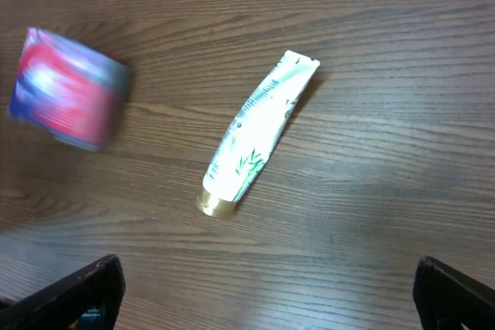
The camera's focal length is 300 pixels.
How far left or right should I steer the arm to line up with the tube near (249, 139)? In centimeters, please.
Answer: Around 2.1 cm left.
Depth of the tube near (249, 139) from the viewer? In centimeters, please.
Answer: Around 33.6 cm.
